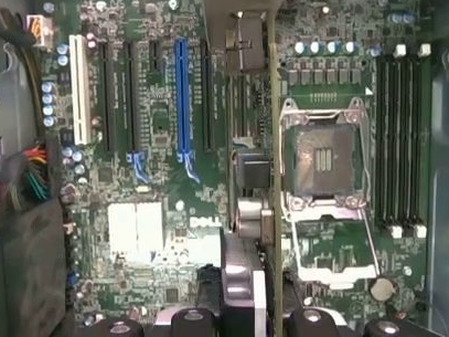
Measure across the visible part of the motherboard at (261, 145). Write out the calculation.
Physical span ≈ 30.4 cm
Opposite edges: (61, 159), (428, 134)
Span in pixels = √((428 - 61)² + (159 - 134)²) = 368 px
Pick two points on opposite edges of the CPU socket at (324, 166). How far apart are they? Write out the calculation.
Physical span ≈ 8.6 cm
Opposite edges: (323, 110), (325, 215)
Span in pixels = √((325 - 323)² + (215 - 110)²) = 105 px
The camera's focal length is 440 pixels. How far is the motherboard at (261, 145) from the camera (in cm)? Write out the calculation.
Distance from the camera = focal length · physical span / span in pixels = 440 · 30.4 / 368 = 36.3 cm
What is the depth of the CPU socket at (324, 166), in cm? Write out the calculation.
Distance from the camera = focal length · physical span / span in pixels = 440 · 8.6 / 105 = 36.0 cm
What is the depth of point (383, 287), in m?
0.37
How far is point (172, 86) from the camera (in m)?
0.36
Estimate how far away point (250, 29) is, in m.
0.12
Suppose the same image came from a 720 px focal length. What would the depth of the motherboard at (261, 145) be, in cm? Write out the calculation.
Distance from the camera = focal length · physical span / span in pixels = 720 · 30.4 / 368 = 59.5 cm
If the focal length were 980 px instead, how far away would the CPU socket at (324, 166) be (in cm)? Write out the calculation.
Distance from the camera = focal length · physical span / span in pixels = 980 · 8.6 / 105 = 80.3 cm
